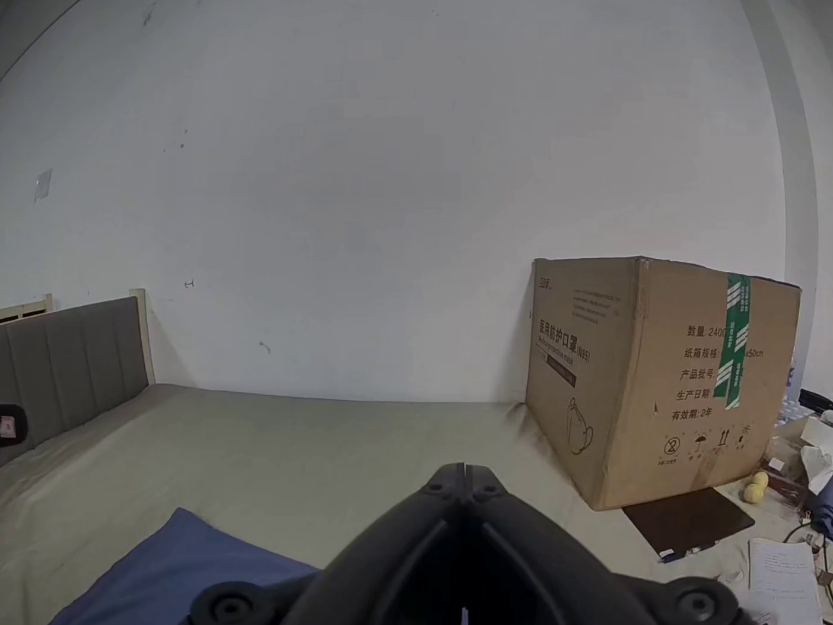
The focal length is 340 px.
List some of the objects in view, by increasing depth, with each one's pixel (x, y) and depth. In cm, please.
1. dark brown folder: [676, 527]; 49.5 cm
2. large cardboard box: [648, 379]; 53.4 cm

